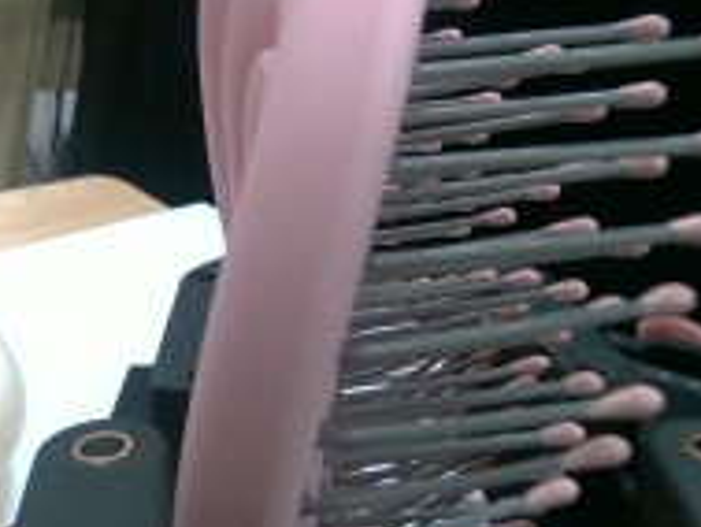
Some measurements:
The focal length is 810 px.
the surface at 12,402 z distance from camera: 221 millimeters
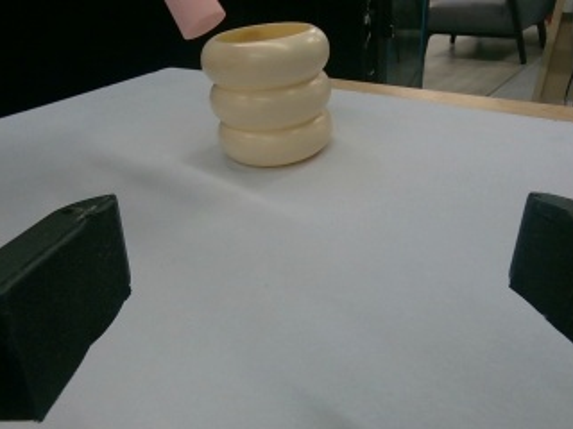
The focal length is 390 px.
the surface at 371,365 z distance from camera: 165 millimeters
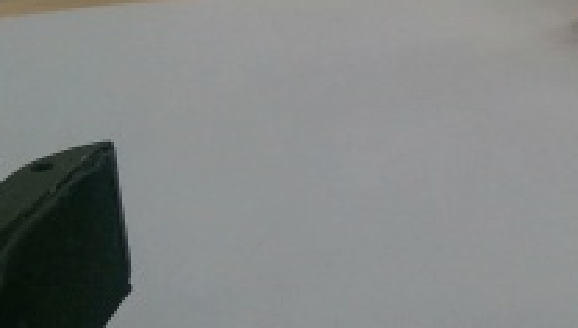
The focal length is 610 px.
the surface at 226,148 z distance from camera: 272 millimeters
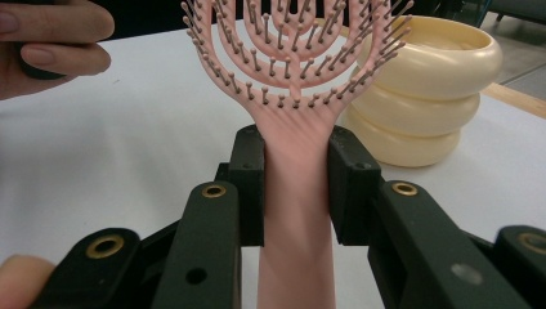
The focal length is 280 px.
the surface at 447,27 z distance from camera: 228 millimeters
